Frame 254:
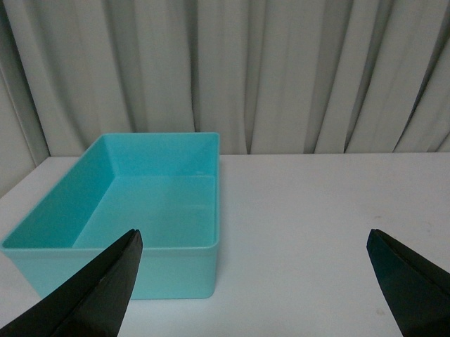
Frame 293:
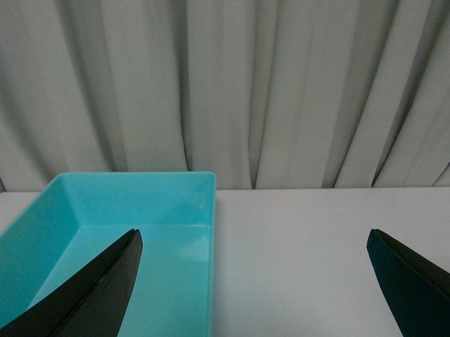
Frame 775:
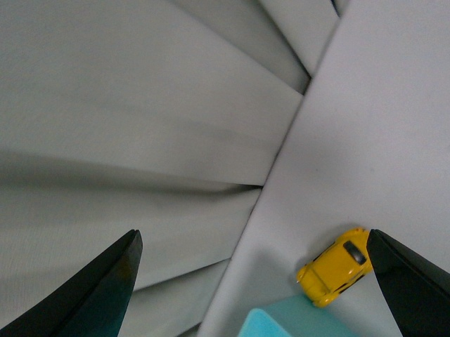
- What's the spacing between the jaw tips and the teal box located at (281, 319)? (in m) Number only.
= 0.22
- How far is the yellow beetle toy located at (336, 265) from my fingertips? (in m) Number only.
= 0.24
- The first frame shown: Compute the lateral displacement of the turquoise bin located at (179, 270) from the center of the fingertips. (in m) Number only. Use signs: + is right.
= -0.06
